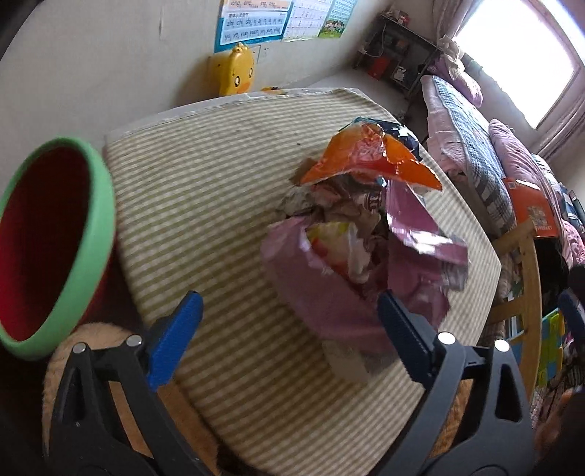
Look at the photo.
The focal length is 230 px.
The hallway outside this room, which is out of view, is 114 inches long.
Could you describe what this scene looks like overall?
A table with a striped covering holds a pile of crumpled, shiny wrappers or bags, with the dark jaws of a gripper reaching in from the bottom edge. A bin with a green rim stands to the left, and cushions and bedding or seating fabric sit by a bright window on the right. Printed sheets hang on the wall at the back.
How far away from the viewer does pixel (x=412, y=146) sit? Tell me briefly.
I'd estimate 0.277 m.
What depth would a depth sensor at the camera report for the striped tablecloth near (x=205, y=205)? Tell me briefly.
It's 0.209 m away.
Let me know the depth of the point near (x=369, y=157). Tell me briefly.
Its depth is about 0.150 m.
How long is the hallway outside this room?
The hallway is 114 inches long.
Depth to pixel (x=336, y=419), please. Tell me briefly.
It's 0.145 m away.
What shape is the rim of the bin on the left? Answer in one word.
Round
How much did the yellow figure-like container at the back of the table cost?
The photo can't tell me that.
